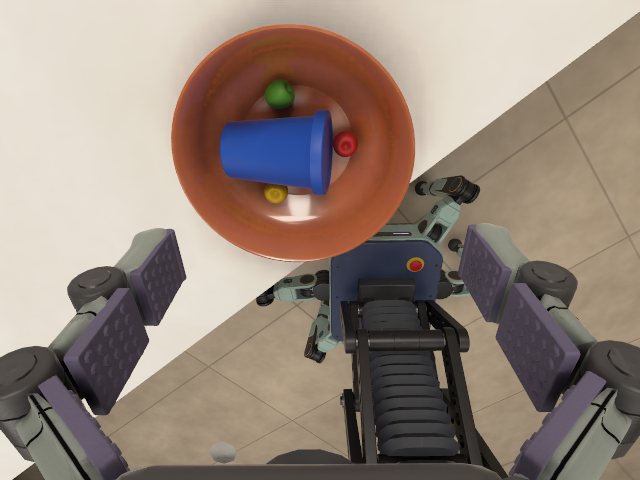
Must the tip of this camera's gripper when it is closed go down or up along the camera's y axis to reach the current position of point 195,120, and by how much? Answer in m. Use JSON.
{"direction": "up", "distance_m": 0.094}

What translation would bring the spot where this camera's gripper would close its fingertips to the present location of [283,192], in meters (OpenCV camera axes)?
(-0.032, -0.045, 0.179)

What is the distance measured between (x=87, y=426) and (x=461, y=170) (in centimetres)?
123.9

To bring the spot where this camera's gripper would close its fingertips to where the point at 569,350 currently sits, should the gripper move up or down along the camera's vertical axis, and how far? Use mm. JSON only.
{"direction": "down", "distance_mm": 21}

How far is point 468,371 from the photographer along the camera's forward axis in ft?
5.502

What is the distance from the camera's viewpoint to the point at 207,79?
25.7cm

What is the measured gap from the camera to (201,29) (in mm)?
278

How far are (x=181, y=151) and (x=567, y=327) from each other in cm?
26.3

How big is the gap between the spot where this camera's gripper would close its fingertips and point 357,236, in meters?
0.178

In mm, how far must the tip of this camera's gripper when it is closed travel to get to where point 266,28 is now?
166

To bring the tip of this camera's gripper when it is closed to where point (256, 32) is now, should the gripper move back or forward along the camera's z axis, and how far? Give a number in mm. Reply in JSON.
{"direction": "forward", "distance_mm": 90}

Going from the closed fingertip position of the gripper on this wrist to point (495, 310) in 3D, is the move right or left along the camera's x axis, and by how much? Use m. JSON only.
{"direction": "right", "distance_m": 0.056}

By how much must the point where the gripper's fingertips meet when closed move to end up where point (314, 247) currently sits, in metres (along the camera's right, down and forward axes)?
(-0.005, 0.003, 0.187)

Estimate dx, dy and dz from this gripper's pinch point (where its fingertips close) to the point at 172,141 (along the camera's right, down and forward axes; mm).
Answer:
(-107, -75, 126)

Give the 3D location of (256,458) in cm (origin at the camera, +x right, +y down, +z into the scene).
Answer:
(-35.6, 122.5, 206.5)

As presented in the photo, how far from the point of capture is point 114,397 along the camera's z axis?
3.80 inches

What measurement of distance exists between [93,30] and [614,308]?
185.7cm

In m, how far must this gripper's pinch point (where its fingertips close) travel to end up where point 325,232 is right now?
0.194

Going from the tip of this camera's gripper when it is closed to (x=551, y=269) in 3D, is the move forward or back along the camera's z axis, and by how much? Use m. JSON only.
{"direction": "back", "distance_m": 0.034}

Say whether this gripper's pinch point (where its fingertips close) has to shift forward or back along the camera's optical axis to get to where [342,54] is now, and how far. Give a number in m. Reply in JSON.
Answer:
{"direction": "forward", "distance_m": 0.112}
